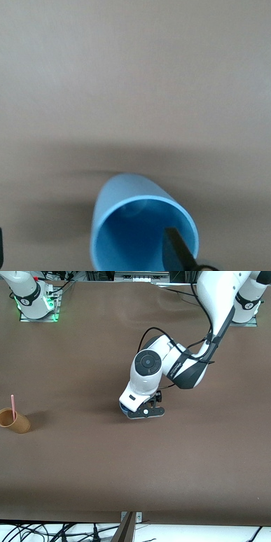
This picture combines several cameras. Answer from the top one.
For a straight-on approach to the blue cup near (143, 239), shift the end effector five centimetres right and five centimetres down.
To be level with the blue cup near (143, 239), the gripper must still advance nine centimetres.
